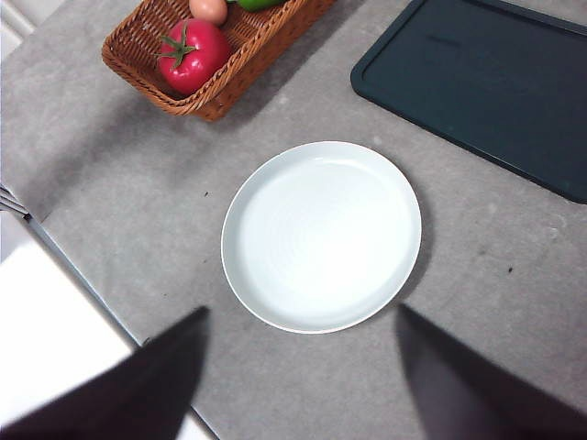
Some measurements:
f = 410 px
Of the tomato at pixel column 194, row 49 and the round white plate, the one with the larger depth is the tomato.
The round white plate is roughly 18 centimetres across.
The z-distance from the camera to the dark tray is 40 centimetres.
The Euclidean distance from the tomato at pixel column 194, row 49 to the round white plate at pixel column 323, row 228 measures 25 centimetres.
